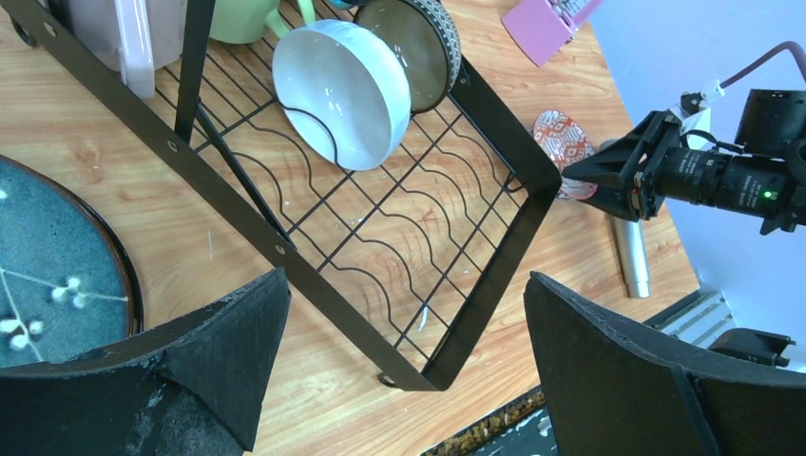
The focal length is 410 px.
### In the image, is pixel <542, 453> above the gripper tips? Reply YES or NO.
NO.

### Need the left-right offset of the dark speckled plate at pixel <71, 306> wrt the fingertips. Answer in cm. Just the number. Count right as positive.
-18.3

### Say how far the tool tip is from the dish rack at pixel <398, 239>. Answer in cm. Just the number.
25.0

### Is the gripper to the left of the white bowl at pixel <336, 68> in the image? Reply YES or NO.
NO.

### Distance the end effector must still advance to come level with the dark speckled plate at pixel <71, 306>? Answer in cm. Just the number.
2.6

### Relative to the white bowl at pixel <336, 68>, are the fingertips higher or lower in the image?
Lower.

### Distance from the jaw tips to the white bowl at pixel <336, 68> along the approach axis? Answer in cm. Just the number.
23.4

